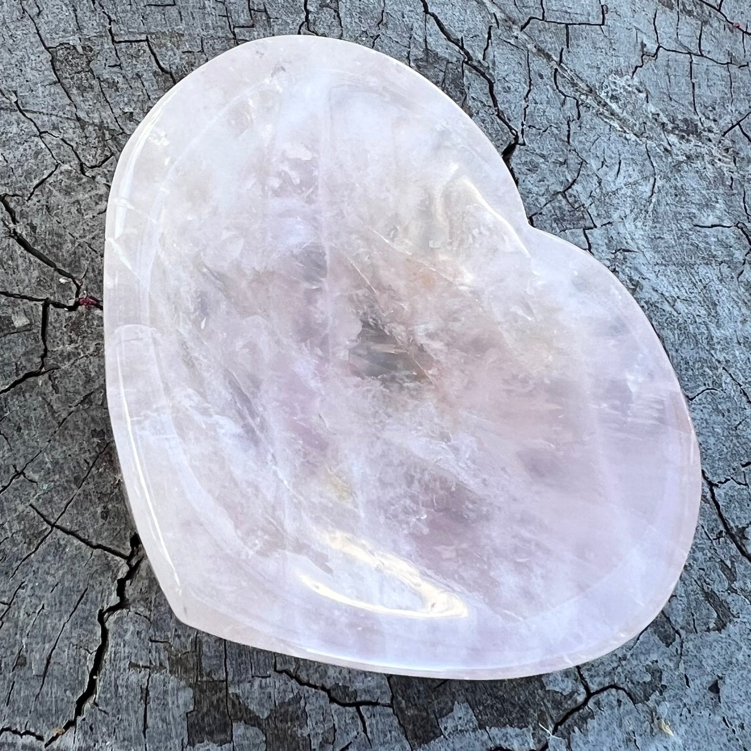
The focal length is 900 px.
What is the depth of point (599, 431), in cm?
12.5
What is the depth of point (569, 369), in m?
0.126
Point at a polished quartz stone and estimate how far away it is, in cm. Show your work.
Pixel: (379, 383)
Endpoints: (163, 100), (586, 658)
Apparent span = sqrt((586 - 163)^2 + (658 - 100)^2) = 700 px
Physical span: about 9.8 cm
Distance from the camera = focal length * physical span / apparent span = 900 * 9.8 / 700 = 12.6 cm
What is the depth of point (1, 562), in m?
0.127
